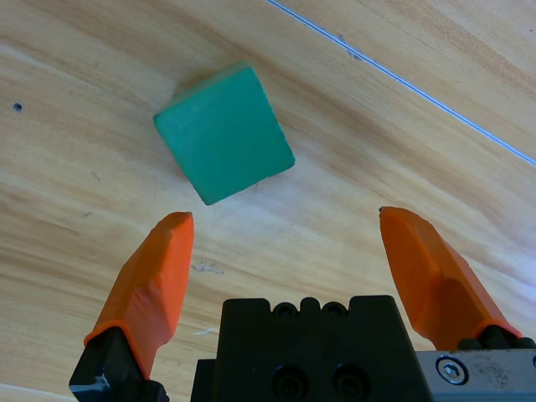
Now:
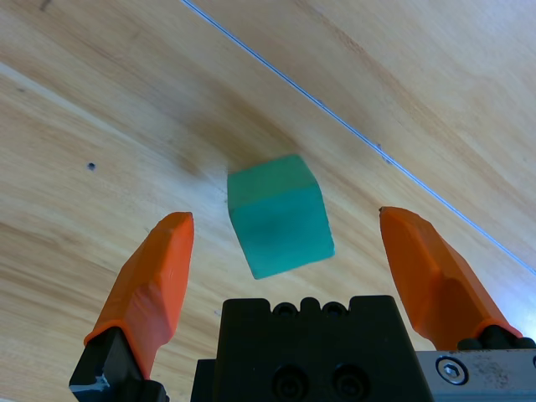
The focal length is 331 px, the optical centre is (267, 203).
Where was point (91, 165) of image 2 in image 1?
[17, 106]
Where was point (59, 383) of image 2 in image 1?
[48, 362]
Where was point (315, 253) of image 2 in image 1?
[269, 162]
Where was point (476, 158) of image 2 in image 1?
[467, 38]
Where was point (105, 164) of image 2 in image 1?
[32, 103]
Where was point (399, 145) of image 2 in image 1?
[366, 33]
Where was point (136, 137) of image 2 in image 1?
[57, 65]
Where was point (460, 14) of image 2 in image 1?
out of view
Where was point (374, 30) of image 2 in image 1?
out of view
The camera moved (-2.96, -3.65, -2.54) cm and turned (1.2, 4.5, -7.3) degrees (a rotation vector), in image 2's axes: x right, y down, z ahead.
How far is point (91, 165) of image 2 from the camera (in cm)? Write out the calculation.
Same point in image 1: (17, 106)
Lens distortion: small
Without the rotation = (17, 106) rotated by (-1.2, -4.5, 7.3) degrees = (-9, 73)
Disparity in x = -9 - 91 = -100 px
Pixels from centre = -9 - 267 = -276 px
Depth = (focal length * move right - pixels from centre * move ahead) / disparity = (331 * (-2.96) - (-276) * (-2.54)) / (-100) = (-979.76 - 701.04) / (-100) = -1680.8 / (-100) = 16.8 cm
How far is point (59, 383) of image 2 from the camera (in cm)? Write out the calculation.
Same point in image 1: (48, 362)
Lens distortion: small
Without the rotation = (48, 362) rotated by (-1.2, -4.5, 7.3) degrees = (-15, 348)
Disparity in x = -15 - 59 = -74 px
Pixels from centre = -15 - 267 = -282 px
Depth = (focal length * move right - pixels from centre * move ahead) / disparity = (331 * (-2.96) - (-282) * (-2.54)) / (-74) = (-979.76 - 716.28) / (-74) = -1696.04 / (-74) = 22.9 cm
